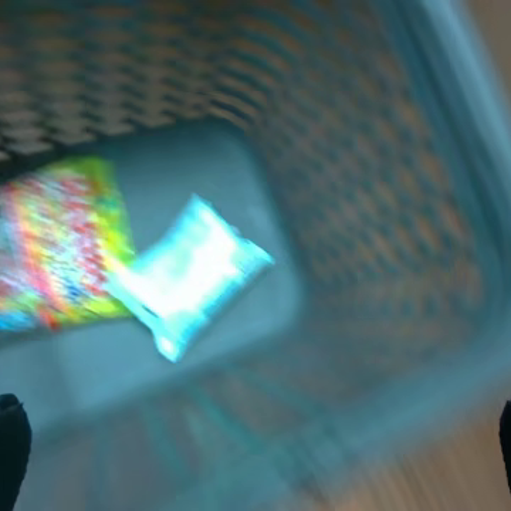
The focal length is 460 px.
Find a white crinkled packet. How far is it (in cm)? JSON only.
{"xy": [196, 268], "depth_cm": 41.8}
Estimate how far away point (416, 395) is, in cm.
20.4
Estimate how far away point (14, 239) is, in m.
0.367
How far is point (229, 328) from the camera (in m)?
0.426
